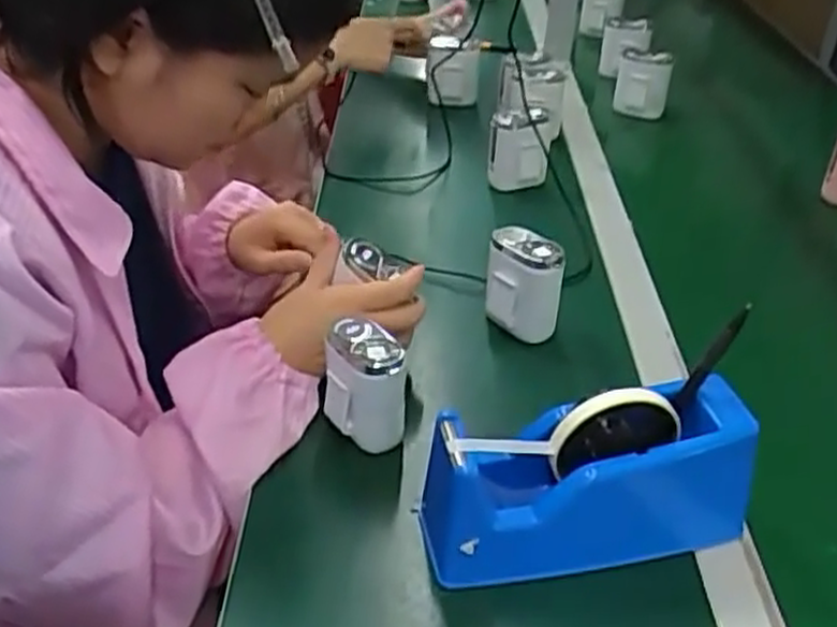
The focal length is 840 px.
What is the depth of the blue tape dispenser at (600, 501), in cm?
52.5
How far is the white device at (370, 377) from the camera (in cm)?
60.2
